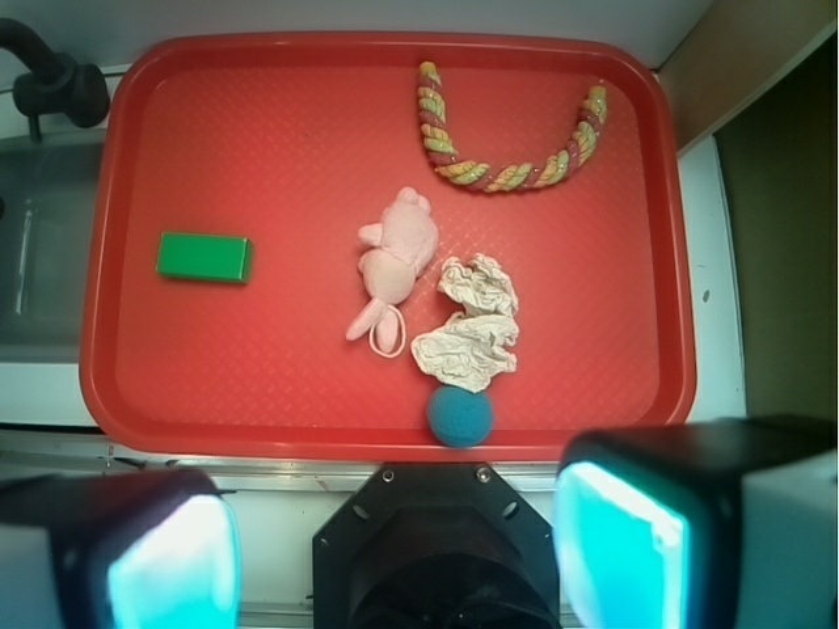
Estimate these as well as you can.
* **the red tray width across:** 16 inches
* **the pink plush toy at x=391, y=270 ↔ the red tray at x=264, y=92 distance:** 7 inches
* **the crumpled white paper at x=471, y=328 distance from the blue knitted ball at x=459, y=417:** 2 inches
